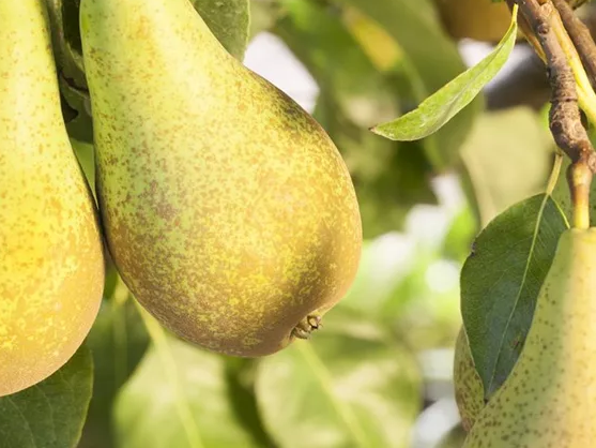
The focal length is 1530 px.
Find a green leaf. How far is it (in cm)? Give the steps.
Position in the image: (508, 284)
Edge pixels: (487, 396), (534, 196)
Apparent span = √((534 − 487)² + (396 − 196)²) = 205 px
True span ≈ 5.7 cm
Depth = focal length × true span ÷ apparent span = 1530 × 5.7 ÷ 205 = 42.5 cm
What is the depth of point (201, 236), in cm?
39.9
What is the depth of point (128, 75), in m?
0.41
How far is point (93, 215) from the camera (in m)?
0.42
